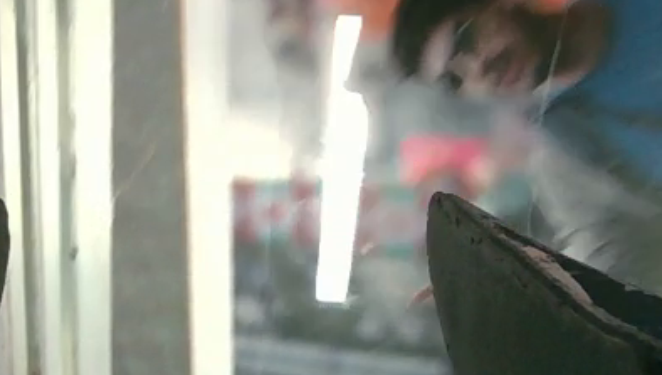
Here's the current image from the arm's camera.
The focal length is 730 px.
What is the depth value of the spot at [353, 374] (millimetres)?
roughly 283 mm
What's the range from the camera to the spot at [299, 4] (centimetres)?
roughly 23.8 cm
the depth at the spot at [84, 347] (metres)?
roughly 0.330 m
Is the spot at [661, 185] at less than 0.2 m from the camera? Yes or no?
no
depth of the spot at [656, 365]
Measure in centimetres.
roughly 7.7 cm
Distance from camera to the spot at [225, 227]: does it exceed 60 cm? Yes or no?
no
